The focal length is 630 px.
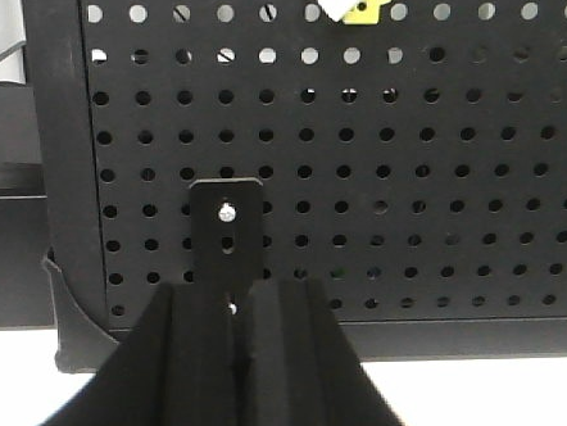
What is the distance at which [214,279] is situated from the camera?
0.27 m

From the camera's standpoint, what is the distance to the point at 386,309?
0.947 ft

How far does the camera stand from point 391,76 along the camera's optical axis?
0.790ft

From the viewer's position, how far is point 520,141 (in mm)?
258

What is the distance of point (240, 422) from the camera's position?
7.9 cm

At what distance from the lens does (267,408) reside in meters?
0.08

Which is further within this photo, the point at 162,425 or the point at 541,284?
the point at 541,284

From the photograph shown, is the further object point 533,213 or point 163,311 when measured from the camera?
point 533,213

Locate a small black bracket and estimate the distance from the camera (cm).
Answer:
[227,234], 26.1 cm

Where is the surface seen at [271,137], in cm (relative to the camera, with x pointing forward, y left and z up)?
(25.0, 0.5, 3.0)

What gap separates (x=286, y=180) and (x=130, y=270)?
0.08 m

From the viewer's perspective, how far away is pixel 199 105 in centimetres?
23.8

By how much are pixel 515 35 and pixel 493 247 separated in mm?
90

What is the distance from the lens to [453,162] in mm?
259

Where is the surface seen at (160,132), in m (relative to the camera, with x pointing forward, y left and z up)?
(0.241, 0.047, 0.031)

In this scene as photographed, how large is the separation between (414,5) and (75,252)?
0.544ft

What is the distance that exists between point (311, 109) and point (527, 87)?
83 millimetres

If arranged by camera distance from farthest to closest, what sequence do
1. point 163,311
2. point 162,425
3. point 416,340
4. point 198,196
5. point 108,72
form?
point 416,340
point 198,196
point 108,72
point 163,311
point 162,425
